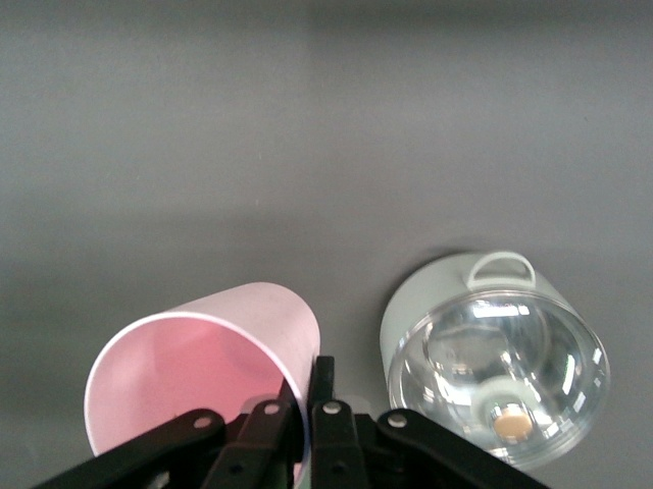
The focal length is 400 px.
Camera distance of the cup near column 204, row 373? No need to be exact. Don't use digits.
Twenty centimetres

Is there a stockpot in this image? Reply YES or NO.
YES

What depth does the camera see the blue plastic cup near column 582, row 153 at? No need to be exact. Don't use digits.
Not in this picture

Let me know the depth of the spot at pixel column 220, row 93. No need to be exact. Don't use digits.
Forty-nine centimetres

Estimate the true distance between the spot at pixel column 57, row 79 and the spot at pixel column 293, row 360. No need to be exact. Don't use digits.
Fifty-five centimetres

